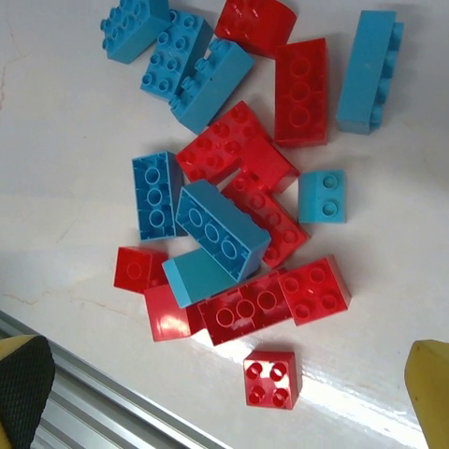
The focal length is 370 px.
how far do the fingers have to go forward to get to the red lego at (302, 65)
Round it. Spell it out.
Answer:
Nineteen centimetres
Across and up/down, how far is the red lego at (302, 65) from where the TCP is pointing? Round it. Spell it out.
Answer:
Five centimetres right, six centimetres up
